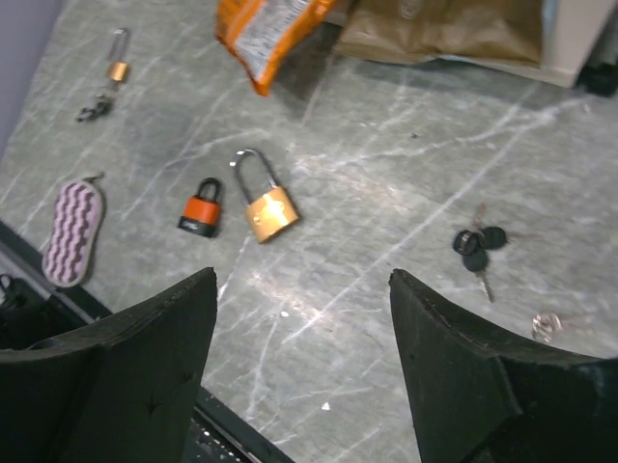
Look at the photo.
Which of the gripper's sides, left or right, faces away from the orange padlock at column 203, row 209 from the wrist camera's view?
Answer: right
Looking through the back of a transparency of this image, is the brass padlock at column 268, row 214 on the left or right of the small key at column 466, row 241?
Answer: right
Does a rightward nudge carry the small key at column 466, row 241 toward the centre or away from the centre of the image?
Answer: away from the centre
